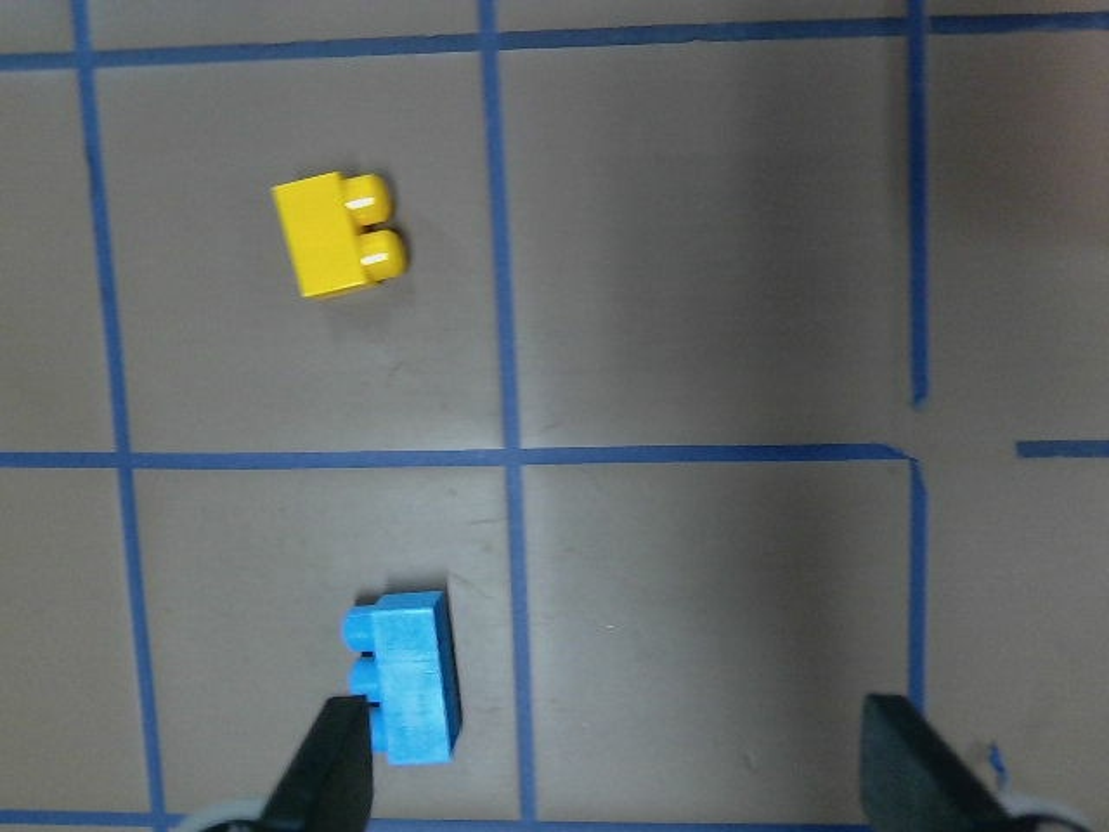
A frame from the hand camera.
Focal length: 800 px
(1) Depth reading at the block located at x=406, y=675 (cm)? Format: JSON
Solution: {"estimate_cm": 46.7}
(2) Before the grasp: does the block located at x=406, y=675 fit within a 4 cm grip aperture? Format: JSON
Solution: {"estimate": false}
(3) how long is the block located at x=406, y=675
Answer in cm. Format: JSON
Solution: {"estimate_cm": 9.9}
